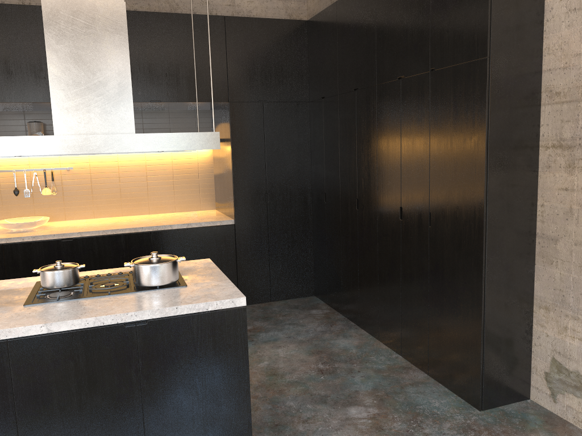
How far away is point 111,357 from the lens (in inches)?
93.7

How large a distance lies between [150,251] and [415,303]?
270cm

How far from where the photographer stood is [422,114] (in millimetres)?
3529

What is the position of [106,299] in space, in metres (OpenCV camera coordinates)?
(-0.95, 0.42, 2.61)

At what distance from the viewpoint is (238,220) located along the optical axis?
5346 mm

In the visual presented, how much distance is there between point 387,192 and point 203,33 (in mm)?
2495

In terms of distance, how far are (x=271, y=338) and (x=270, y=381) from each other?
0.85 m

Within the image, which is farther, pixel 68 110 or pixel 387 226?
pixel 387 226

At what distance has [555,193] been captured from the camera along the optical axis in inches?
118

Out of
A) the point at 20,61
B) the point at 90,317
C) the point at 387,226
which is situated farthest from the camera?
the point at 20,61

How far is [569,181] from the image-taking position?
2910mm

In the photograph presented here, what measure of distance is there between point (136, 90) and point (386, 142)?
97.7 inches

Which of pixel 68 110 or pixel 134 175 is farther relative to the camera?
pixel 134 175

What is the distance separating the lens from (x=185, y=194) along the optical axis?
6129 mm

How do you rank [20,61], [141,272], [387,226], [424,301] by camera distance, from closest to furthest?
1. [141,272]
2. [424,301]
3. [387,226]
4. [20,61]

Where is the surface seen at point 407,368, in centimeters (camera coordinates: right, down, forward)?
(88, 115, 383)

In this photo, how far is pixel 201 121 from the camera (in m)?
6.09

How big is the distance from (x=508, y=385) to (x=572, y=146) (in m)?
1.54

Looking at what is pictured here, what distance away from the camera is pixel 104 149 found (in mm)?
2460

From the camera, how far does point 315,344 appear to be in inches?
172

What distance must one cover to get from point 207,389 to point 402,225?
79.4 inches

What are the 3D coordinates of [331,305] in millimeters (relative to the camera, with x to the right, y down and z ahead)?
(429, 927, 5321)

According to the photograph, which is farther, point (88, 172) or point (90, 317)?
point (88, 172)
